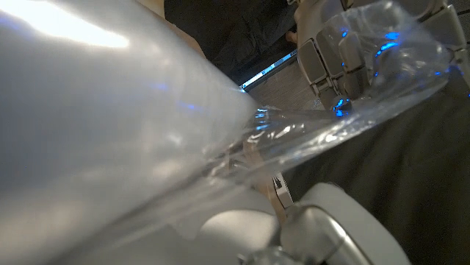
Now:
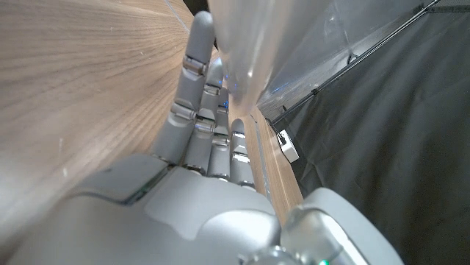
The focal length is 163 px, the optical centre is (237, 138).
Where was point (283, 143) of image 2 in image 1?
[279, 186]
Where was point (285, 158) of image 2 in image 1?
[279, 202]
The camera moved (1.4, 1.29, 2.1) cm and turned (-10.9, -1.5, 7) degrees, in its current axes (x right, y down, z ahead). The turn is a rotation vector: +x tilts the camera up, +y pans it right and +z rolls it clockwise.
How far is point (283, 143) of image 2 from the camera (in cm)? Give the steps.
In image 1: (279, 186)
Lens distortion: small
Corrected for the turn = (279, 186) rotated by (10.9, 1.5, -7) degrees = (286, 149)
Parallax in y = 149 - 143 = 6 px, too small to triangulate
Estimated depth ≈ 71.3 cm
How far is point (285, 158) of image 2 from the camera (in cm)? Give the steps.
In image 1: (279, 202)
Lens distortion: small
Corrected for the turn = (279, 202) rotated by (10.9, 1.5, -7) degrees = (287, 163)
Parallax in y = 163 - 158 = 5 px, too small to triangulate
Estimated depth ≈ 68.1 cm
